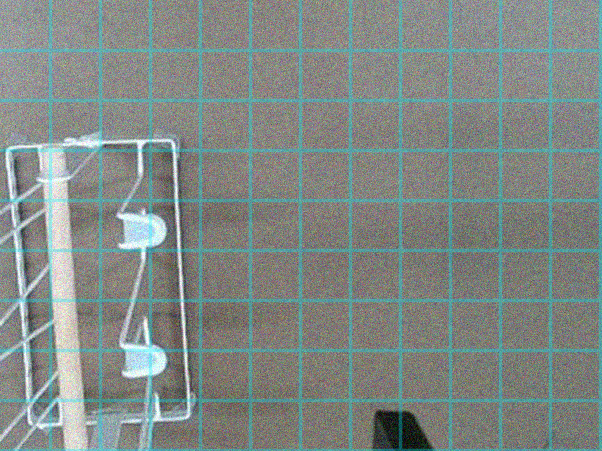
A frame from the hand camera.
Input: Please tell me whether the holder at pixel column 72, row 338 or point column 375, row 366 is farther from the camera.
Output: Looks like point column 375, row 366.
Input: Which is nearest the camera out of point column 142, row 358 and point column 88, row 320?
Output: Should be point column 142, row 358.
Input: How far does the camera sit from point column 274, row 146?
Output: About 60.4cm.
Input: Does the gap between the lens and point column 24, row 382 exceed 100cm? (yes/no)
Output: No
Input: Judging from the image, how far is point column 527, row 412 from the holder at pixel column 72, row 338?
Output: I get 40.5cm.
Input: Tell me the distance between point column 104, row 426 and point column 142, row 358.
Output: Just about 17.6cm.
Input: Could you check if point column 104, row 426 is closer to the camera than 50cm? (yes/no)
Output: No
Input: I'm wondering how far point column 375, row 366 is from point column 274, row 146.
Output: Estimated: 19.8cm.
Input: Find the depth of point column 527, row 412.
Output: The depth is 67.7cm.
